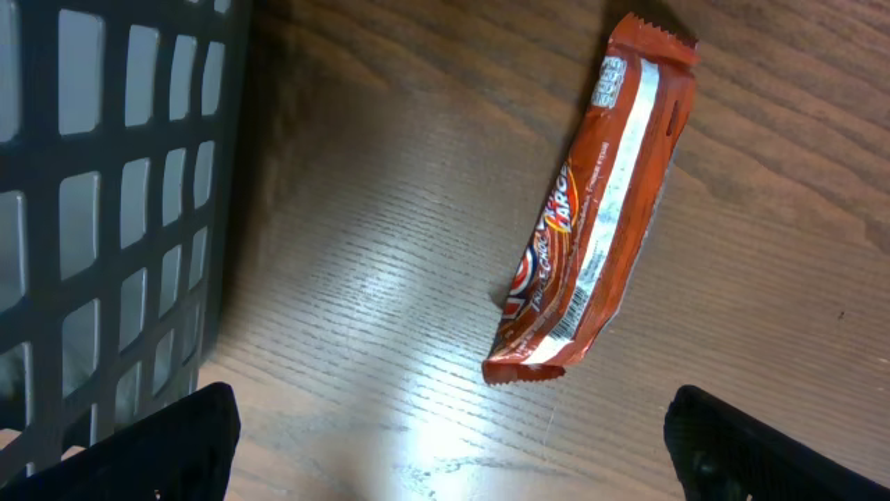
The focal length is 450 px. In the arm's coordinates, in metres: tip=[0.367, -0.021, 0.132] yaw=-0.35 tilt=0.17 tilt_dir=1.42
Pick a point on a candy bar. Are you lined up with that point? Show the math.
Candy bar: pixel (598, 209)
Where the gripper would land: (456, 236)
Gap right in the image ≈ 0.060 m
Gap up in the image ≈ 0.022 m
Image right, in the arm's axes = (cos(yaw), sin(yaw)) = (cos(-0.35), sin(-0.35)) = (0.939, -0.343)
Image up, in the arm's axes = (-sin(yaw), cos(yaw)) = (0.343, 0.939)
Move = gap right × image right + gap up × image up = 0.060 × (0.939, -0.343) + 0.022 × (0.343, 0.939) = (0.064, 0.000) m
New position = tip + move = (0.367, -0.021) + (0.064, 0.000) = (0.431, -0.021) m
Length of the move = √(0.064² + 0.000²) = 0.064 m
Lined up (within 0.02 m)? 0.064 ≥ 0.02, so no
